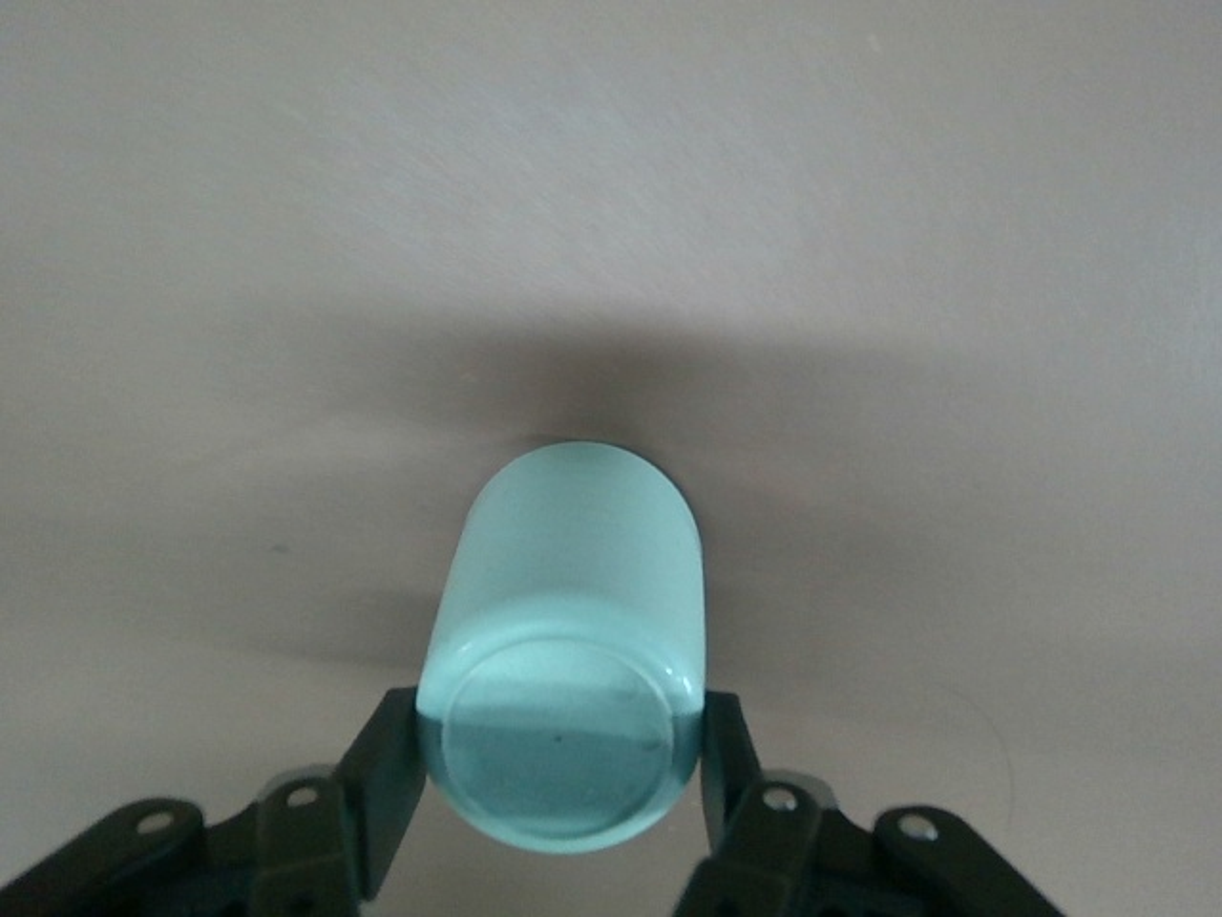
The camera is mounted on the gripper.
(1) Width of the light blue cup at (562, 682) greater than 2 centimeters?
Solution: yes
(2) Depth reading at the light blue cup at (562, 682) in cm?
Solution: 13.6
